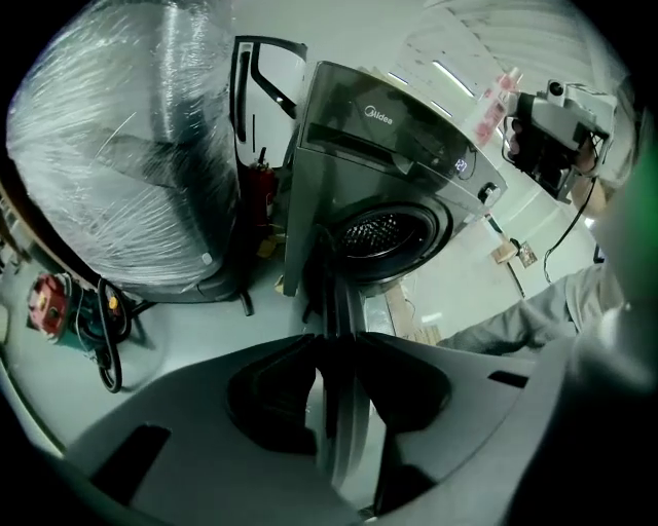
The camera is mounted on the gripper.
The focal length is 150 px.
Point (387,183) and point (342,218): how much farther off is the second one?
80 mm
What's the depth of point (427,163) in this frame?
236 mm
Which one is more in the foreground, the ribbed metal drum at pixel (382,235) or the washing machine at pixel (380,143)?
The washing machine
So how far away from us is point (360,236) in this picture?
621 mm
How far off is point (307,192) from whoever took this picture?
287 mm
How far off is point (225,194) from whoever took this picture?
476 mm
